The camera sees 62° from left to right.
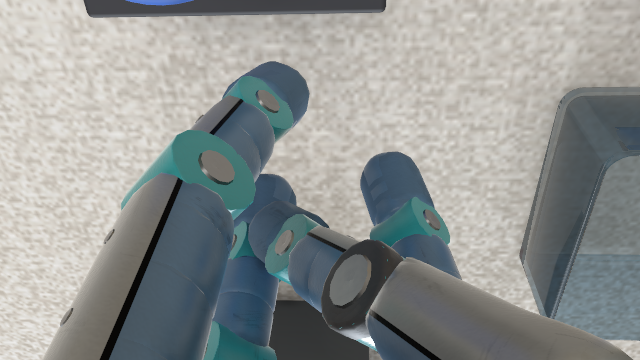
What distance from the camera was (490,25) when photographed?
0.800 ft

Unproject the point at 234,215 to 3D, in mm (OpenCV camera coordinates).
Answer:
(-12, 5, 77)

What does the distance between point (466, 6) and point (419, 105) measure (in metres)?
0.053

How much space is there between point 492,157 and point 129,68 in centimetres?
19.4

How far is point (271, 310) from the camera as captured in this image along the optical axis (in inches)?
4.70

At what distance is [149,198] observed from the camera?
0.067m

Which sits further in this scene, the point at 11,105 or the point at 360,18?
the point at 11,105

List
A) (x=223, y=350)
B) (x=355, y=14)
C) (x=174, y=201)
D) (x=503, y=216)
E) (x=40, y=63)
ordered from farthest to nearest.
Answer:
(x=503, y=216), (x=40, y=63), (x=355, y=14), (x=223, y=350), (x=174, y=201)

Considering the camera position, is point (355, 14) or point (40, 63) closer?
point (355, 14)

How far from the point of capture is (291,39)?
0.252 meters

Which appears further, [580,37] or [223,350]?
[580,37]

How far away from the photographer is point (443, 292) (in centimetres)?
6.6

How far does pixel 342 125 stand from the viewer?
0.279 meters

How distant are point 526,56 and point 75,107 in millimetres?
230

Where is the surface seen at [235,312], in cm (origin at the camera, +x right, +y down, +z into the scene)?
(-1.8, 2.8, 11.3)

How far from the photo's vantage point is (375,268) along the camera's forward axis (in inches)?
3.05

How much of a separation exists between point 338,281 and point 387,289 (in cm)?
1.2

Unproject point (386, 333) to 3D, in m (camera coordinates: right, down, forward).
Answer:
(0.009, 0.020, 0.069)

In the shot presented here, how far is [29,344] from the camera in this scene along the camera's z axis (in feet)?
1.340

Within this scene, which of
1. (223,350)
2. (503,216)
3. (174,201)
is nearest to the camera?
(174,201)

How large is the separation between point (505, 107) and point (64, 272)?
0.975 ft

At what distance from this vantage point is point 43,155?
300 mm
